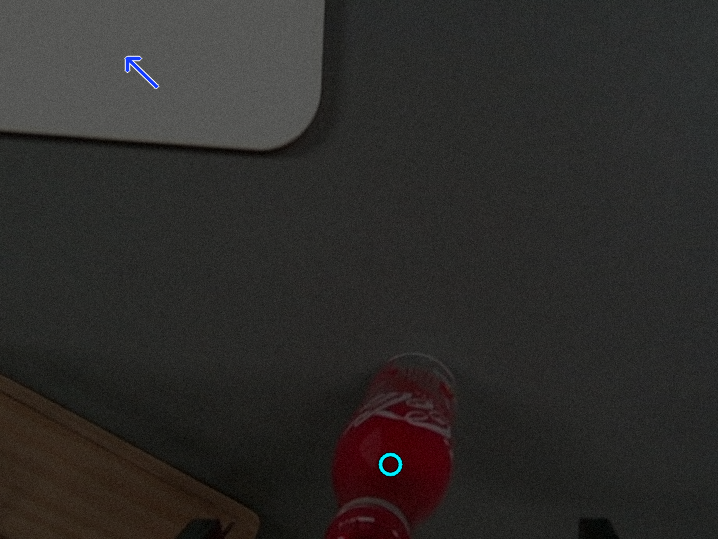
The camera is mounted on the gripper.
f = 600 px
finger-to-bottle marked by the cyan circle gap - 8 cm
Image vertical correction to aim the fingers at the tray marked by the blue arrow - up
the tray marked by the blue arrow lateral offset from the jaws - 16 cm left
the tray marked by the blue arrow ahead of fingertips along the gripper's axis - 20 cm
